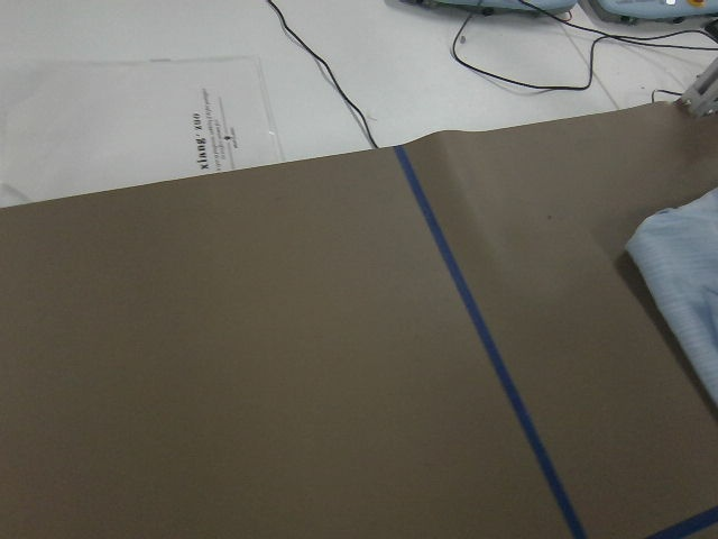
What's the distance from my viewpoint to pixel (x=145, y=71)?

Around 25.9 inches.

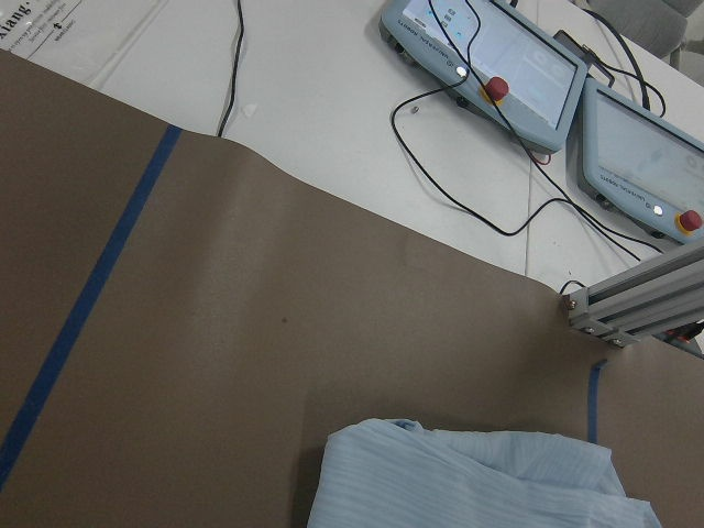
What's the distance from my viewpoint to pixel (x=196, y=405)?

Around 12.2 inches.

